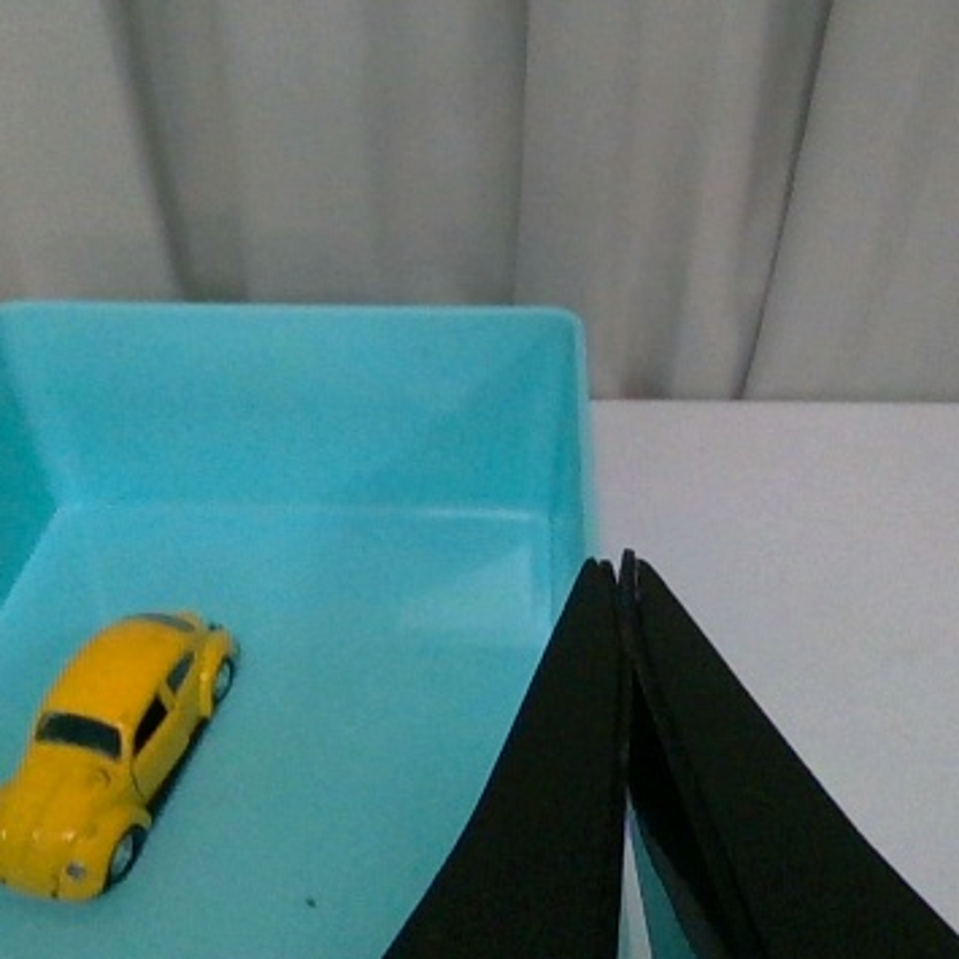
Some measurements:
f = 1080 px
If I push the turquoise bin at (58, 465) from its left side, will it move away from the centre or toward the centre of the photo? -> toward the centre
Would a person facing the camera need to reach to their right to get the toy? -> yes
